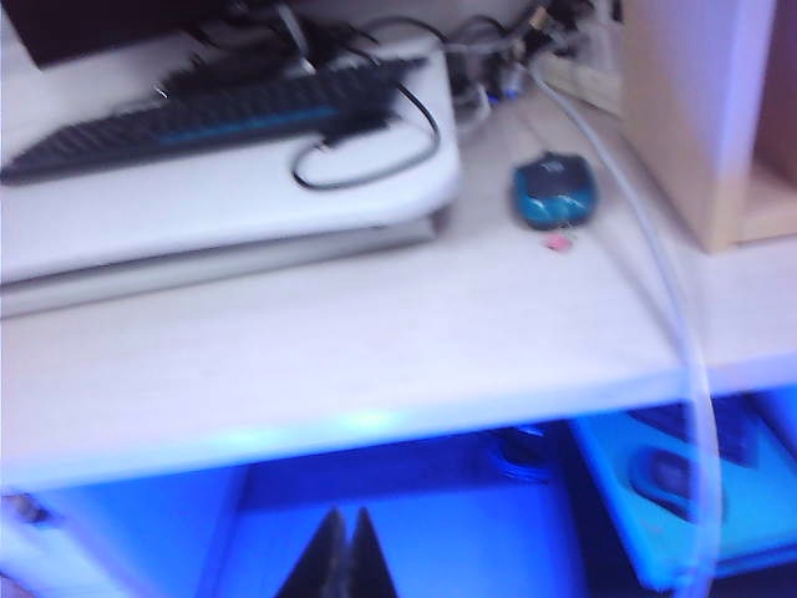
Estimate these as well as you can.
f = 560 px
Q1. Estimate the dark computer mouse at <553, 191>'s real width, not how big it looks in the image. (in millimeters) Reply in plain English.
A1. Around 57 millimetres across.

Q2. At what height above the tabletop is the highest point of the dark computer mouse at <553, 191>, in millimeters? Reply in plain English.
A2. Its top is 33 millimetres up.

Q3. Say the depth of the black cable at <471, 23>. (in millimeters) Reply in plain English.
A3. 713 millimetres from the camera.

